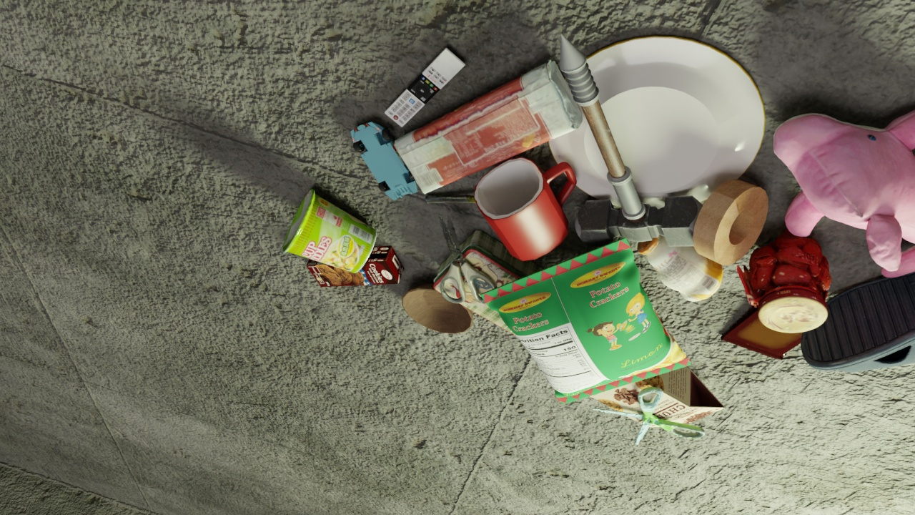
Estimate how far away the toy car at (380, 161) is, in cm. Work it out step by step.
Opposite edges: (360, 124), (405, 195)
Real span across the view: about 10.7 cm
Span in the image = sqrt((405 - 360)^2 + (195 - 124)^2) = 84 px
Focal length: about 660 px
Distance = focal length * real span / span in the image = 660 * 10.7 / 84 = 84.1 cm
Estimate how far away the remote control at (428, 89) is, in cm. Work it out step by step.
Opposite edges: (392, 120), (456, 55)
Real span across the view: about 10.4 cm
Span in the image = sqrt((456 - 392)^2 + (120 - 55)^2) = 91 px
Distance = focal length * real span / span in the image = 660 * 10.4 / 91 = 75.4 cm
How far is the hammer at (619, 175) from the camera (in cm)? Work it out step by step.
Opposite edges: (563, 36), (584, 242)
Real span across the view: about 21.4 cm
Span in the image = sqrt((584 - 563)^2 + (242 - 36)^2) = 207 px
Distance = focal length * real span / span in the image = 660 * 21.4 / 207 = 68.2 cm
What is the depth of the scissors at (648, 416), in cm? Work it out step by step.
Opposite edges: (594, 409), (704, 435)
Real span across the view: about 17.2 cm
Span in the image = sqrt((704 - 594)^2 + (435 - 409)^2) = 113 px
Distance = focal length * real span / span in the image = 660 * 17.2 / 113 = 100.5 cm
